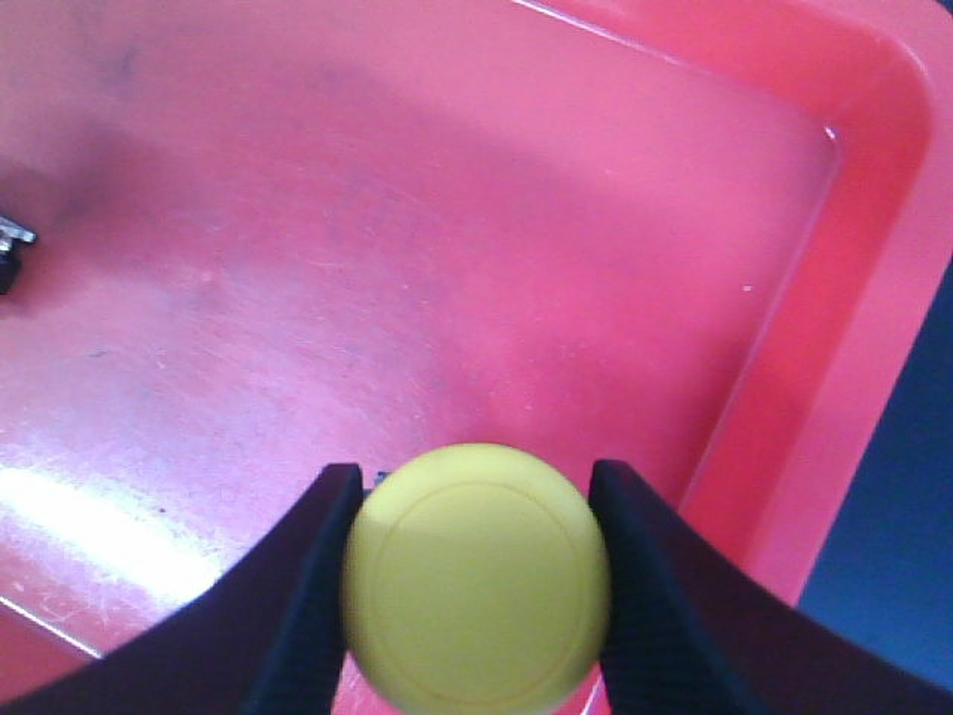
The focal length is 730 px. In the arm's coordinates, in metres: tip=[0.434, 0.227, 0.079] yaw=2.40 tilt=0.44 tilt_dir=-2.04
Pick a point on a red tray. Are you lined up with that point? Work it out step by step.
Red tray: at (644, 231)
Where the gripper would land: (475, 516)
Offset right in the image ≈ 0.038 m
Offset up in the image ≈ 0.066 m
Image right, in the arm's axes = (cos(yaw), sin(yaw)) = (cos(2.40), sin(2.40)) = (-0.737, 0.675)
Image up, in the arm's axes = (-sin(yaw), cos(yaw)) = (-0.675, -0.737)
Move = offset right × image right + offset up × image up = 0.038 × (-0.737, 0.675) + 0.066 × (-0.675, -0.737) = (-0.073, -0.023) m
New position = tip + move = (0.434, 0.227) + (-0.073, -0.023) = (0.361, 0.204) m
Distance to move = √((-0.073)² + (-0.023)²) = 0.077 m
Lined up (within 0.02 m)? 0.077 ≥ 0.02, so no
